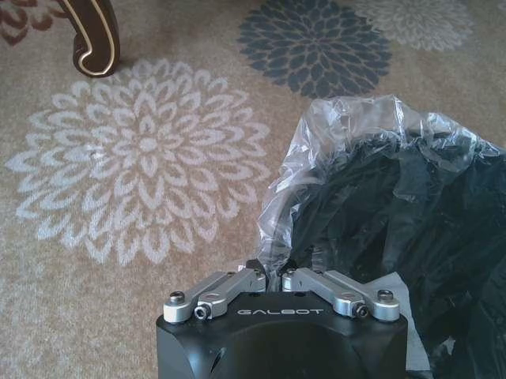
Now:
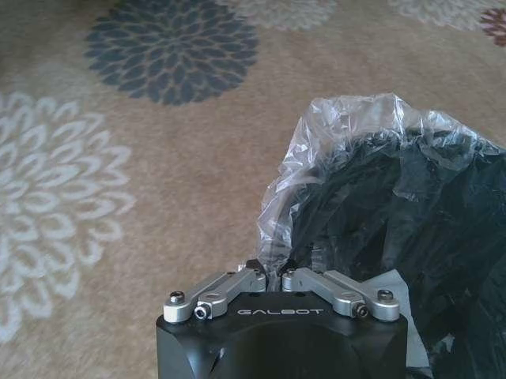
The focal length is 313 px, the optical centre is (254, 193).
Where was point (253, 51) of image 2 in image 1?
[386, 63]
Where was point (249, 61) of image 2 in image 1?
[382, 71]
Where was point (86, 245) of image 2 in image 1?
[226, 201]
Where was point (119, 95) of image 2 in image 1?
[264, 79]
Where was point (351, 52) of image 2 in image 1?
[482, 80]
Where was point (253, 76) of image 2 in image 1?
[384, 86]
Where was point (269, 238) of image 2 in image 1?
moved
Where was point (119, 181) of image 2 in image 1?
[258, 153]
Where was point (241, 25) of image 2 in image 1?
[377, 37]
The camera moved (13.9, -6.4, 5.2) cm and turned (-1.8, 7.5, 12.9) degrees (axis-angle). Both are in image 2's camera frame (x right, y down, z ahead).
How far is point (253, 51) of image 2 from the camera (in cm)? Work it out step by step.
Match in image 1: (386, 63)
Lens distortion: small
Without the rotation = (386, 63) rotated by (1.8, -7.5, -12.9) degrees = (310, 36)
Disparity in x = 310 − 253 = 57 px
Pixels from centre = 310 − 254 = 56 px
Depth = (focal length × move right − pixels from centre × move ahead) / disparity = (313 × 13.9 − 56 × 5.2) / 57 = (4350.7 − 291.2) / 57 = 4059.5 / 57 = 71.2 cm
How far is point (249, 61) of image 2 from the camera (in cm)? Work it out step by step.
Match in image 1: (382, 71)
Lens distortion: small
Without the rotation = (382, 71) rotated by (1.8, -7.5, -12.9) degrees = (308, 44)
Disparity in x = 308 − 249 = 59 px
Pixels from centre = 308 − 254 = 54 px
Depth = (focal length × move right − pixels from centre × move ahead) / disparity = (313 × 13.9 − 54 × 5.2) / 59 = (4350.7 − 280.8) / 59 = 4069.9 / 59 = 69.0 cm
